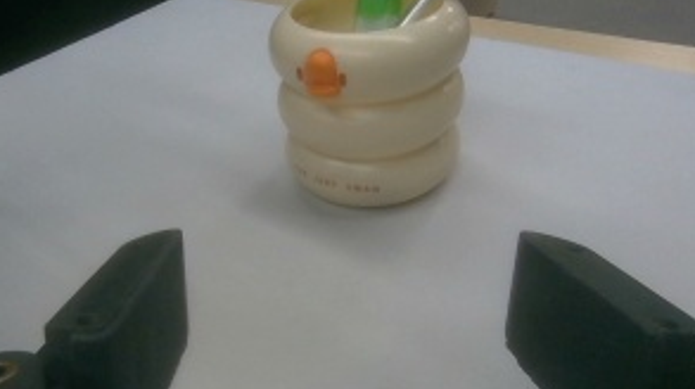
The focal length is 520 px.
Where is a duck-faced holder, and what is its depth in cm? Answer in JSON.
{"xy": [373, 91], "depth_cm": 23.9}
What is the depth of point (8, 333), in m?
0.254
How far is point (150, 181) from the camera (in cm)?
34.0
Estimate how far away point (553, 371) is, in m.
0.085
